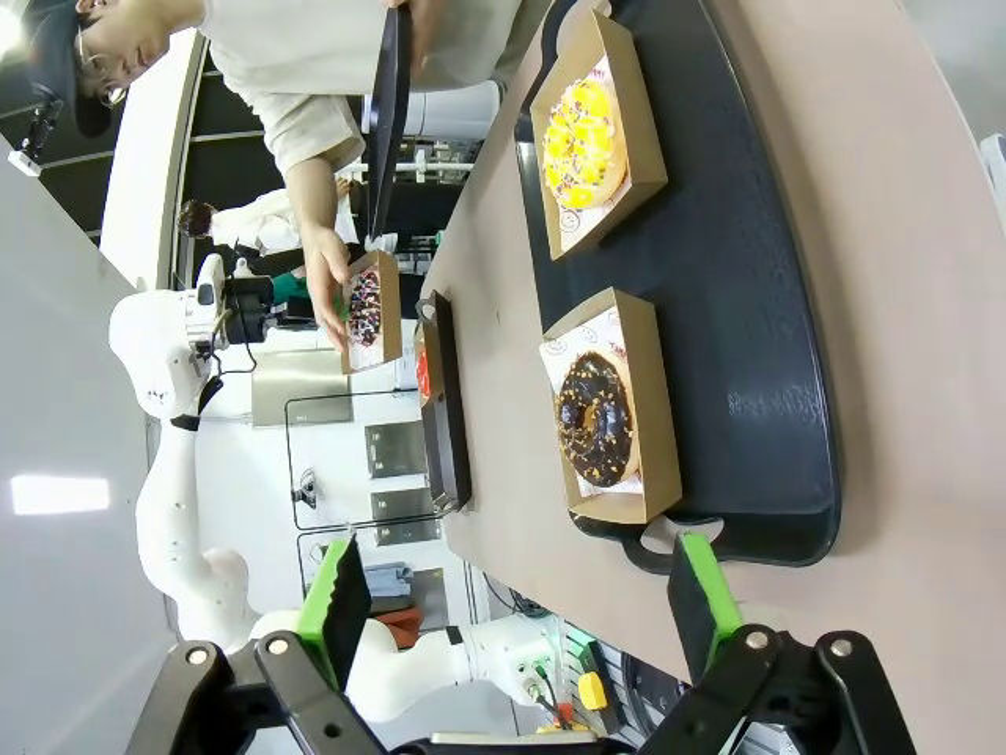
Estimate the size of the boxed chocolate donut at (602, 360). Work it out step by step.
True size ~ 14.6 cm
Edges: (591, 298), (629, 523)
Apparent size = sqrt((629 - 591)**2 + (523 - 298)**2) = 228 px
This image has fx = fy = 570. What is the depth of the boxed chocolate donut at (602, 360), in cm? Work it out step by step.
Depth = focal length * true size / apparent size = 570 * 14.6 / 228 = 36.5 cm
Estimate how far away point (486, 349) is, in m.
0.757
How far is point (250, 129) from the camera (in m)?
4.105
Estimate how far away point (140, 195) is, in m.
3.564
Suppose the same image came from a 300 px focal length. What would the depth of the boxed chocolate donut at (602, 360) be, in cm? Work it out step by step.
Depth = focal length * true size / apparent size = 300 * 14.6 / 228 = 19.2 cm
